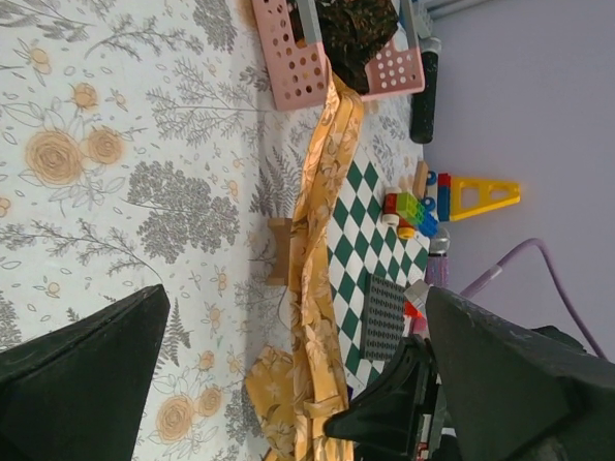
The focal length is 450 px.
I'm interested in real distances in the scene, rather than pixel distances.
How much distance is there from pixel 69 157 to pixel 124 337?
0.261 metres

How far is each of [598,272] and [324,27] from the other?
0.623 m

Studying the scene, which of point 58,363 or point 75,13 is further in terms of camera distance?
point 75,13

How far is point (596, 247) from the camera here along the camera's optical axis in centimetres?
77.3

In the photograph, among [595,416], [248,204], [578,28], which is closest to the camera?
[595,416]

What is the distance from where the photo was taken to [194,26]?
1.414 ft

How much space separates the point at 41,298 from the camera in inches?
11.91

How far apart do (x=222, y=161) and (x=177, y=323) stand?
16.6 centimetres

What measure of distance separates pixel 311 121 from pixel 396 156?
25.9 centimetres

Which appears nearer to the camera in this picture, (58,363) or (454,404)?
(58,363)

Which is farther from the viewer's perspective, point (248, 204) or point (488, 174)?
point (488, 174)

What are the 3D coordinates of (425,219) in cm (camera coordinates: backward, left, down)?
(-76.2, -20.0, -1.9)

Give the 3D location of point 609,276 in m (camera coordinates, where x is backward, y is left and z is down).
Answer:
(-0.765, -0.518, 0.079)

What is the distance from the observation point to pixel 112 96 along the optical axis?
356mm

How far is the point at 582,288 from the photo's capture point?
2.581 feet

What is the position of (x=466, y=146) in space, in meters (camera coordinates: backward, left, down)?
(-0.886, -0.314, -0.167)

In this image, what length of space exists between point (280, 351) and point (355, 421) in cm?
11.1

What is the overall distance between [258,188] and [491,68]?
0.603 m

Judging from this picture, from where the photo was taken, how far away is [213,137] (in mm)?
442

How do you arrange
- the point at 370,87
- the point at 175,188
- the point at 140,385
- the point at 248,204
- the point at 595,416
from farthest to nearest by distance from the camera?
the point at 370,87, the point at 248,204, the point at 175,188, the point at 140,385, the point at 595,416

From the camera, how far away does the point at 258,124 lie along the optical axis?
1.643 feet

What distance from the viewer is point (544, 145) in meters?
0.812

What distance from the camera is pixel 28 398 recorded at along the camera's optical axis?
0.073m
